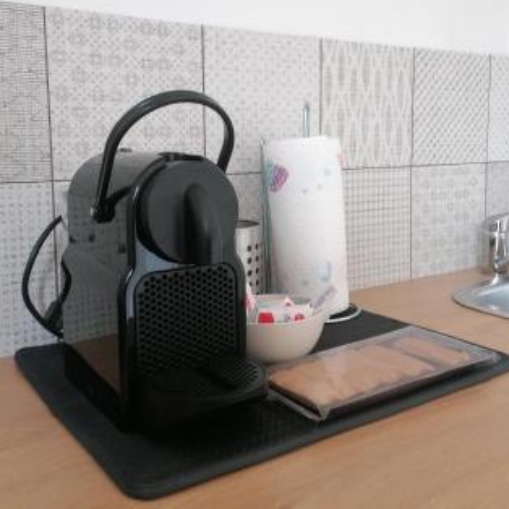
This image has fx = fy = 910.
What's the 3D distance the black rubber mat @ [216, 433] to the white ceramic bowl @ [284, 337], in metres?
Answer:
0.166 m
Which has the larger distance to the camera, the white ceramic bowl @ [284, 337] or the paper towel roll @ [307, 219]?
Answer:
the paper towel roll
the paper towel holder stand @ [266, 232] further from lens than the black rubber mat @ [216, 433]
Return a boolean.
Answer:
true
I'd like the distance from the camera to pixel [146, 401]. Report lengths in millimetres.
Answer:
847 mm
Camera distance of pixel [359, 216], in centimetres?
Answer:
135.9 cm
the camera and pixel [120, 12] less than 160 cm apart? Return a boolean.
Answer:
true
